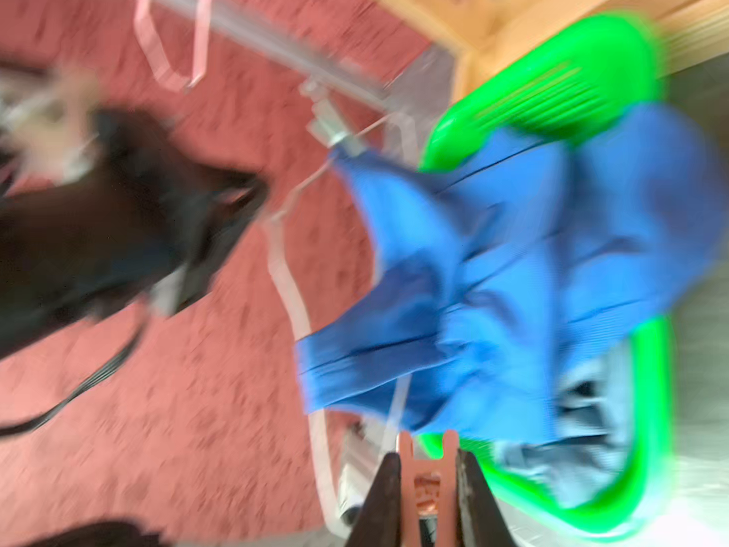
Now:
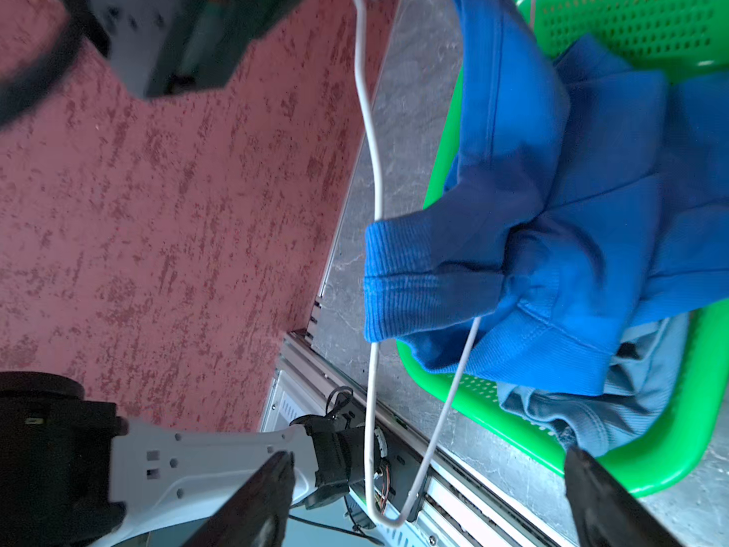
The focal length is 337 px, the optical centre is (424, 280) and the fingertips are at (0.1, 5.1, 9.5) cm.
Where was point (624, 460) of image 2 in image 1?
[610, 500]
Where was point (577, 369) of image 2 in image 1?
[527, 416]
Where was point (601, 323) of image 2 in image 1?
[529, 371]
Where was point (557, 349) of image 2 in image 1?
[506, 401]
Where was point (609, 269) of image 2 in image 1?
[523, 324]
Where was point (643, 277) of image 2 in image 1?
[555, 325]
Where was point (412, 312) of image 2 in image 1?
[334, 387]
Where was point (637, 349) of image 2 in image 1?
[594, 387]
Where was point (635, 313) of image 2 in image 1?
[562, 356]
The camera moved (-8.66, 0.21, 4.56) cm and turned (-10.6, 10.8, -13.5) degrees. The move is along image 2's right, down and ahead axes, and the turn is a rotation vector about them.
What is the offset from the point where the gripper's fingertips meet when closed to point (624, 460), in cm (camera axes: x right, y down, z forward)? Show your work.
Match in image 1: (610, 500)
Lens distortion: small
With the camera's turn undone = (610, 500) rotated by (10.6, -10.8, 13.5) degrees = (482, 433)
Disparity in x = 482 - 624 = -142 px
Pixels from centre = 482 - 424 = 58 px
Depth = (focal length * move right - pixels from centre * move ahead) / disparity = (337 * (-8.66) - 58 * 4.56) / (-142) = (-2918.42 - 264.48) / (-142) = -3182.9 / (-142) = 22.4 cm
Right of the camera ≈ 13.3 cm
Down from the camera ≈ 11.2 cm
From the fingertips = (right, down, depth) - fingertips = (13.3, 11.2, 22.4) - (0.1, 5.1, 9.5) = (13.2, 6.1, 12.9) cm
Between the fingers? no
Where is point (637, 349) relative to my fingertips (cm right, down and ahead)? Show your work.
Match in image 1: (594, 387)
Lens distortion: small
With the camera's turn undone = (594, 387) rotated by (10.6, -10.8, 13.5) degrees = (496, 343)
Disparity in x = 496 - 637 = -141 px
Pixels from centre = 496 - 424 = 72 px
Depth = (focal length * move right - pixels from centre * move ahead) / disparity = (337 * (-8.66) - 72 * 4.56) / (-141) = (-2918.42 - 328.32) / (-141) = -3246.74 / (-141) = 23.0 cm
Right of the camera ≈ 14.5 cm
Down from the camera ≈ 4.4 cm
From the fingertips = (right, down, depth) - fingertips = (14.5, 4.4, 23.0) - (0.1, 5.1, 9.5) = (14.4, -0.7, 13.5) cm
Between the fingers? no
